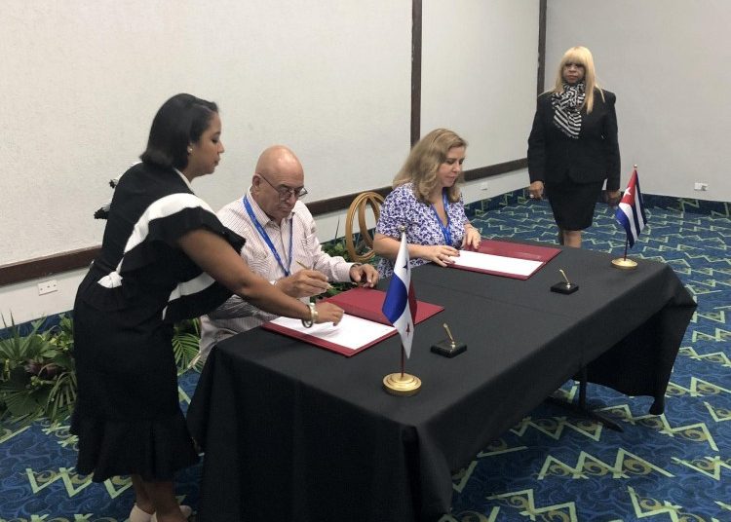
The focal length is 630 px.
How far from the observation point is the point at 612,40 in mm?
7285

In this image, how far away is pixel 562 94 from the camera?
4133mm

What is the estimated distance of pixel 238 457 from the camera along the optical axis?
5.54 feet

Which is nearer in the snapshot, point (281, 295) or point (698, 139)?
point (281, 295)

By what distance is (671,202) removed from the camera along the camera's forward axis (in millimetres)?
7137

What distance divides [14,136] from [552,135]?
3260mm

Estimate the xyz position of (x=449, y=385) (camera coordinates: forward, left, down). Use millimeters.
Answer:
(1461, -197, 290)

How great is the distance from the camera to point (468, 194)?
276 inches

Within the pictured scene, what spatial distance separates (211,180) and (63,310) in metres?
1.28

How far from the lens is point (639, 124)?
728 cm

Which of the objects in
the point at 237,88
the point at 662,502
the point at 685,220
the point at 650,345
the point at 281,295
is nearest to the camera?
the point at 281,295

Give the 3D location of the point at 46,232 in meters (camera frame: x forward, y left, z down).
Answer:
(3.50, 1.78, -0.16)

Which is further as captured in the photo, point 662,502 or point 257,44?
point 257,44

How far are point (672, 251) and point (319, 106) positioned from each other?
3251mm

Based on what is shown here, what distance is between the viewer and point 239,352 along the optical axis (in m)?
1.65

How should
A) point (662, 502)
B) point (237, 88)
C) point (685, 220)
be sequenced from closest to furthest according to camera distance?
point (662, 502)
point (237, 88)
point (685, 220)

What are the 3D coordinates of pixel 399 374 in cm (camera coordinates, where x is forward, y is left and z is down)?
(147, -8, 27)

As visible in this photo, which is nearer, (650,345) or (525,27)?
(650,345)

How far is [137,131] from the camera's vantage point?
3822mm

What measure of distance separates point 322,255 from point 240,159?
2.23 meters

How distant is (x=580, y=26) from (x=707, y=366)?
5516 mm

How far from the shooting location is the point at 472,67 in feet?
22.1

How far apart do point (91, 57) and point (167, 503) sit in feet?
8.72
